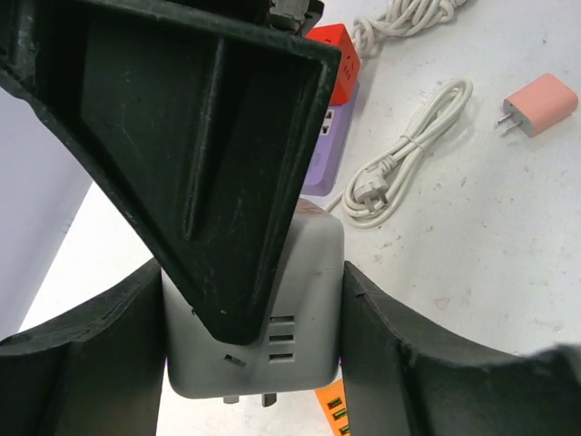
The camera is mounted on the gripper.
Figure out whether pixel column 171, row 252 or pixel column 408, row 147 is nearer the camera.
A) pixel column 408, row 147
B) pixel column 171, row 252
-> B) pixel column 171, row 252
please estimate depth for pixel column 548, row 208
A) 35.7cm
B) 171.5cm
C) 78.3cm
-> A) 35.7cm
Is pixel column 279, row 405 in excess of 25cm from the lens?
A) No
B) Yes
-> B) Yes
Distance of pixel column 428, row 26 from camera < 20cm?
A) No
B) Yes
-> A) No
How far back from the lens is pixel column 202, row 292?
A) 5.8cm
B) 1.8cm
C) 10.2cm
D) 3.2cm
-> C) 10.2cm
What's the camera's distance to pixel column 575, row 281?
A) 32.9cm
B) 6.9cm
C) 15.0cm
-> A) 32.9cm
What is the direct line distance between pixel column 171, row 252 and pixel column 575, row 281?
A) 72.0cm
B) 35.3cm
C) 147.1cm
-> B) 35.3cm
